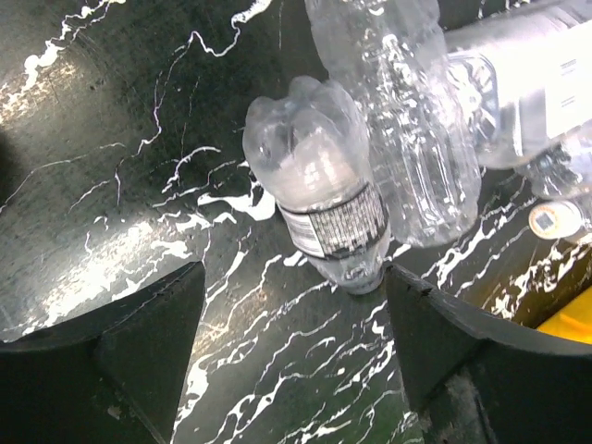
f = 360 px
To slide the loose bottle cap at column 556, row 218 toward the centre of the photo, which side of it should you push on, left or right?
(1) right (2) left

1

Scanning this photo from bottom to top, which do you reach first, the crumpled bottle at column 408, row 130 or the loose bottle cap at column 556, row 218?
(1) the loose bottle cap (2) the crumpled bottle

1

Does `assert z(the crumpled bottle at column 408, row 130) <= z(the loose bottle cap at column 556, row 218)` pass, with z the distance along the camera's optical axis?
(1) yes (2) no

1

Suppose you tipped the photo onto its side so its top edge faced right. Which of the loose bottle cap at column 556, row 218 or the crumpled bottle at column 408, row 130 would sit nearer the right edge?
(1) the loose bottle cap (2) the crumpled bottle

2

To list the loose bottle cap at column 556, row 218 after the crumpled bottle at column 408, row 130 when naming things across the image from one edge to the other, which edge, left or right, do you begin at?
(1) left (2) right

1

